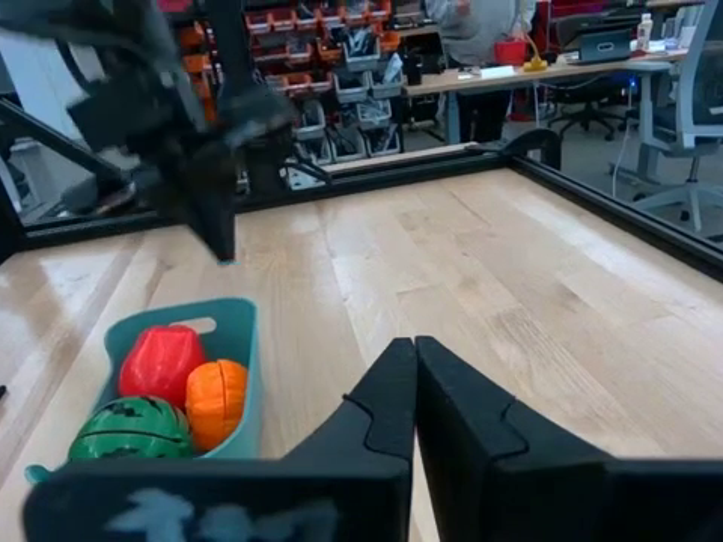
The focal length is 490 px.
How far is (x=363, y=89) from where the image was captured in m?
2.058

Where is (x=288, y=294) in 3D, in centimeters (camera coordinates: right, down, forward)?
(-7.0, 2.2, 46.6)

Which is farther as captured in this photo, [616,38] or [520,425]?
[616,38]

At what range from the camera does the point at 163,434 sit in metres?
0.246

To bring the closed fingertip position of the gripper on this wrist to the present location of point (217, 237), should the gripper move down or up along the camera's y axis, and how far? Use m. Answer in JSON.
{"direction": "up", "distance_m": 0.044}

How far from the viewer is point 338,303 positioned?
439mm

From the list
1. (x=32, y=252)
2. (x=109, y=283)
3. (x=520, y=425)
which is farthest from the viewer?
(x=32, y=252)

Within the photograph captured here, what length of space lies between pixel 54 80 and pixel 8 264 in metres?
4.448

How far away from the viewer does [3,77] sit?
4071 millimetres

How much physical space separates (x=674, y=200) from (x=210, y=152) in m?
2.509

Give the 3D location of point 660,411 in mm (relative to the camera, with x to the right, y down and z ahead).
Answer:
(175, 82, 281)

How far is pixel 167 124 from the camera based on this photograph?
32.8cm

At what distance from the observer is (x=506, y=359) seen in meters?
0.341

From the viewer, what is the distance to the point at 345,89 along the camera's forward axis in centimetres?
209.3

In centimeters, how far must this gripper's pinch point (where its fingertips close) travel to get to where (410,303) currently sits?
31.6

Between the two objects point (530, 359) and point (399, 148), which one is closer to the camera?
point (530, 359)

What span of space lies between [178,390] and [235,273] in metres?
0.241

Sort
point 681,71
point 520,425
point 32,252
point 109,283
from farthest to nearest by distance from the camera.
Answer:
1. point 681,71
2. point 32,252
3. point 109,283
4. point 520,425

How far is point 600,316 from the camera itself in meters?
0.370

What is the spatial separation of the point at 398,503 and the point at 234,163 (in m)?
0.353

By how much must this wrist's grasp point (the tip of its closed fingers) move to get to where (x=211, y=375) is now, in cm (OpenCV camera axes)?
(-10.0, 4.3, 17.8)

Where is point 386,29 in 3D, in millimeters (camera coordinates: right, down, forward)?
(104, -1009, 2024)

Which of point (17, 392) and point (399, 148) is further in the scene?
point (399, 148)

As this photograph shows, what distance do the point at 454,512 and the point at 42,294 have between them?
0.587 m

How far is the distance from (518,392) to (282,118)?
9.45 inches

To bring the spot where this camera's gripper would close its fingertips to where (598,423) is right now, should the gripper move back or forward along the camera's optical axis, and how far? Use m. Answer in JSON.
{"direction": "forward", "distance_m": 0.170}

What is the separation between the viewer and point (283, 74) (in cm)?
207.1
